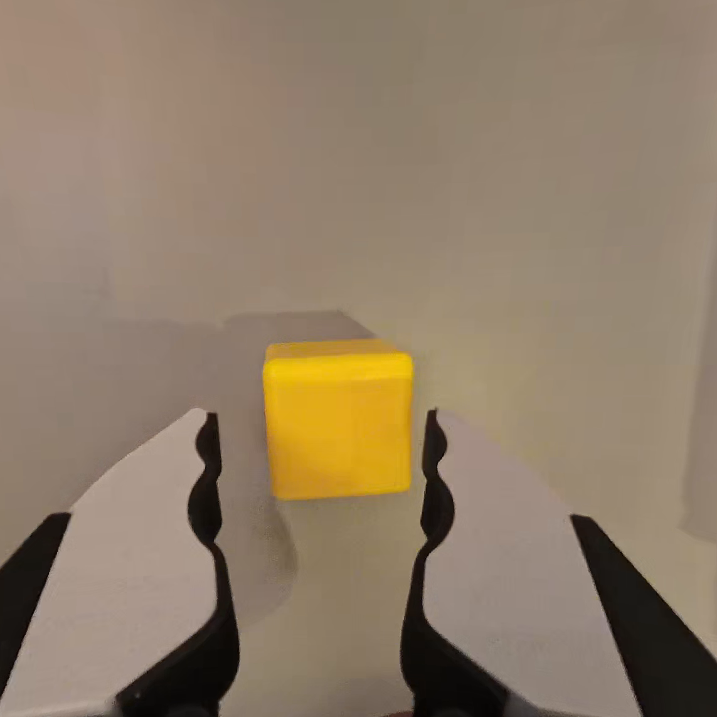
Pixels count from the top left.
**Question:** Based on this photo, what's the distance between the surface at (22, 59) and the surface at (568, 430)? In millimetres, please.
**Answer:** 212 mm

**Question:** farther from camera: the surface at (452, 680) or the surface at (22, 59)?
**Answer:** Farther: the surface at (22, 59)

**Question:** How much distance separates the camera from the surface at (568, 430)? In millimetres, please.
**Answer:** Roughly 198 mm from the viewpoint.

